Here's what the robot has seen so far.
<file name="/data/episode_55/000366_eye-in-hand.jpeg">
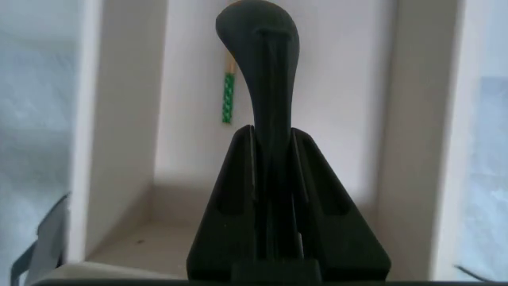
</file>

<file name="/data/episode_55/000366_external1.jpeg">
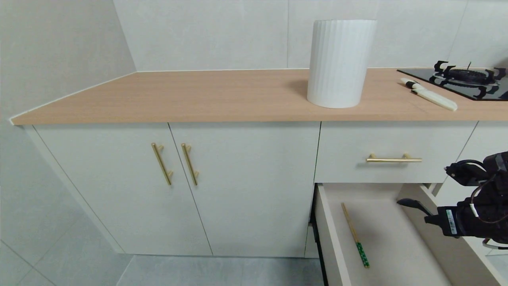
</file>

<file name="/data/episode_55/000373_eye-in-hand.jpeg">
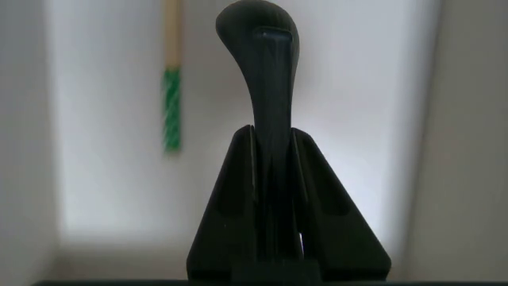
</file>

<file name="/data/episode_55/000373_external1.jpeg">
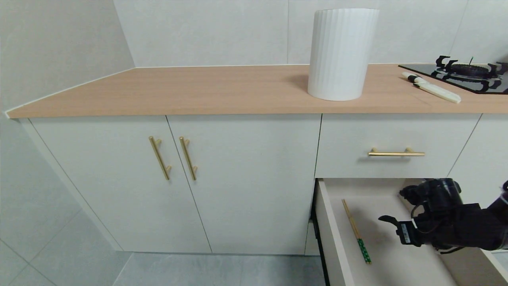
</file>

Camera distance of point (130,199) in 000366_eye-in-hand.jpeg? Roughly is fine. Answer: 35 cm
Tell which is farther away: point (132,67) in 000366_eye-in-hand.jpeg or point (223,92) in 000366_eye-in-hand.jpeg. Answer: point (223,92) in 000366_eye-in-hand.jpeg
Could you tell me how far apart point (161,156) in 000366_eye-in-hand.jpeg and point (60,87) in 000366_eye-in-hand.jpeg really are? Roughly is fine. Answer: 65 cm
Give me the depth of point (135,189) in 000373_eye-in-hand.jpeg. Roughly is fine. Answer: 24 cm
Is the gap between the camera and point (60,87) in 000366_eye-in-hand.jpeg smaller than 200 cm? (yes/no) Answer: yes
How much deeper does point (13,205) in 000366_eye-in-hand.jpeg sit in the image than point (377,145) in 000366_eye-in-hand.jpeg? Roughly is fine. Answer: 52 cm
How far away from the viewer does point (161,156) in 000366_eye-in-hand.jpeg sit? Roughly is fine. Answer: 40 cm
